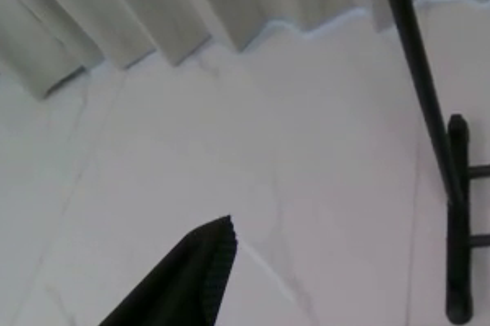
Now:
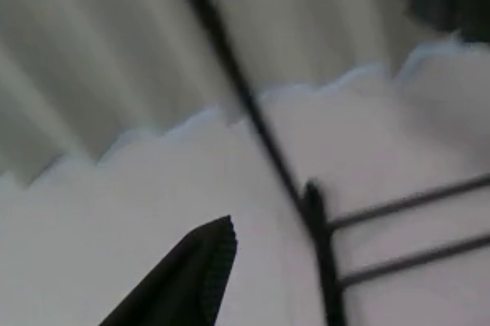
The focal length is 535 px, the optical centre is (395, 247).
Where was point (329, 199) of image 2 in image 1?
[473, 140]
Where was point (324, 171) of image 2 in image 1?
[472, 107]
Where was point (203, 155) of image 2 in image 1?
[347, 62]
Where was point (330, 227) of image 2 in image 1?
[470, 174]
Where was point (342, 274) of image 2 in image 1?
[473, 232]
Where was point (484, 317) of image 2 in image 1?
out of view
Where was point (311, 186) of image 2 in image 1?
[457, 122]
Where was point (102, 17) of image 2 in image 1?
out of view
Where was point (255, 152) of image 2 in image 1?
[402, 68]
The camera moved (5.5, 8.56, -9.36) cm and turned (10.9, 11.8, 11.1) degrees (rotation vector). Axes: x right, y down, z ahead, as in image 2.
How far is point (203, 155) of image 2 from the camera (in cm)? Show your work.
Match in image 1: (347, 62)
Lens distortion: small
Corrected for the turn = (347, 62) rotated by (-10.9, -11.8, -11.1) degrees = (212, 187)
Disparity in y = 187 - 155 = 32 px
Pixels from centre = 187 - 247 = -60 px
Depth = (focal length · move down - pixels from centre · move ahead) / disparity = (535 · 8.56 - (-60) · (-9.36)) / 32 = (4579.6 - 561.6) / 32 = 4018 / 32 = 125.6 cm
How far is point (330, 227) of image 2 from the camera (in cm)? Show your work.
Match in image 1: (470, 174)
Lens distortion: small
Corrected for the turn = (470, 174) rotated by (-10.9, -11.8, -11.1) degrees = (354, 274)
Disparity in y = 274 - 227 = 47 px
Pixels from centre = 274 - 247 = 27 px
Depth = (focal length · move down - pixels from centre · move ahead) / disparity = (535 · 8.56 - 27 · (-9.36)) / 47 = (4579.6 - (-252.72)) / 47 = 4832.32 / 47 = 102.8 cm
